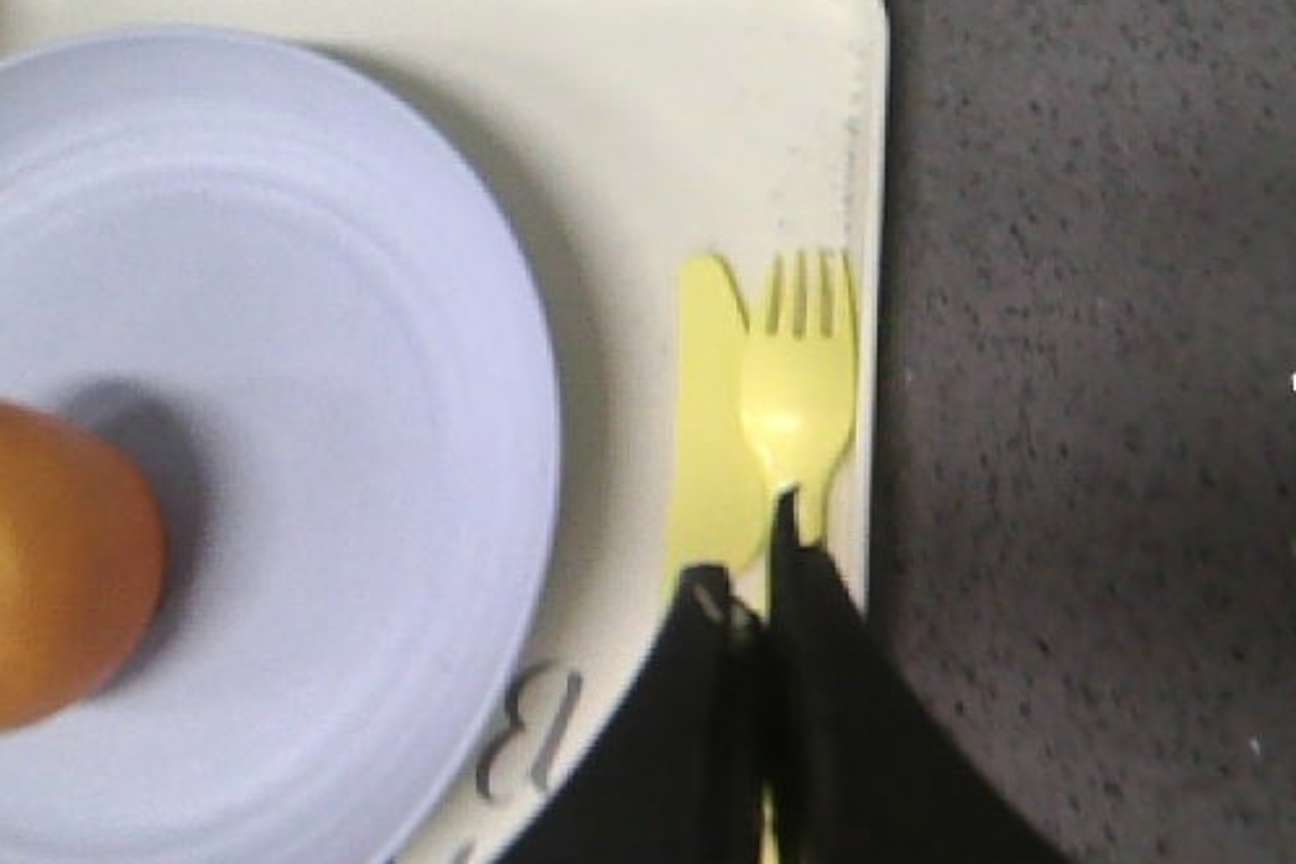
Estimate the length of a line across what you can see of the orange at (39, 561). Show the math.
True span: about 6.2 cm
Opposite edges: (39, 415), (39, 719)
Span in pixels = 719 - 415 = 304 px
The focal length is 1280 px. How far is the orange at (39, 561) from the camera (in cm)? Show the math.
Distance from the camera = focal length * true span / span in pixels = 1280 * 6.2 / 304 = 26.1 cm
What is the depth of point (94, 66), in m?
0.335
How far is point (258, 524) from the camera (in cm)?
30.0
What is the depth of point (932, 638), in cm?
26.9
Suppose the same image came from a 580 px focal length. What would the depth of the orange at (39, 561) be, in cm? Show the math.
Distance from the camera = focal length * true span / span in pixels = 580 * 6.2 / 304 = 11.8 cm
